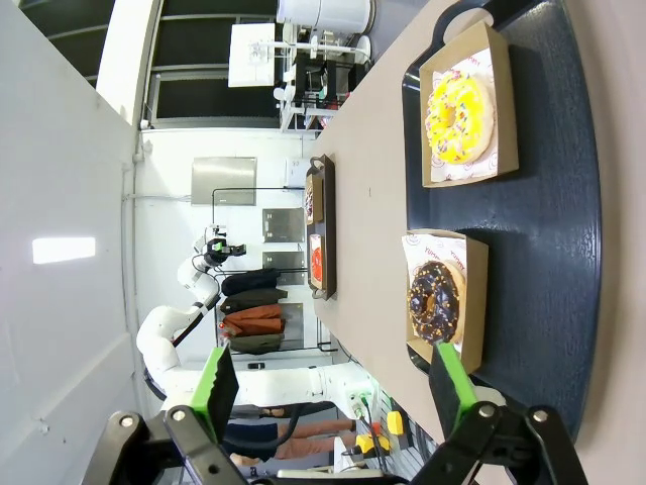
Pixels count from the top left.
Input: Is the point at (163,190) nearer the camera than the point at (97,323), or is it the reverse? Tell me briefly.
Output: Going with the point at (97,323).
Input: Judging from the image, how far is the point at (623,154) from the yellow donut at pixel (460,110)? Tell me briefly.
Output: Around 0.16 meters.
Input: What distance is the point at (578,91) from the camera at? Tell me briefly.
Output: That's 0.20 meters.
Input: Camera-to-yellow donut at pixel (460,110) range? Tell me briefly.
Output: 0.31 meters from the camera.
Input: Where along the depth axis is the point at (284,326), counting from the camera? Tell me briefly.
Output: It's 4.28 meters away.
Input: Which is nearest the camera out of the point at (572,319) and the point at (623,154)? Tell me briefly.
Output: That would be the point at (623,154).
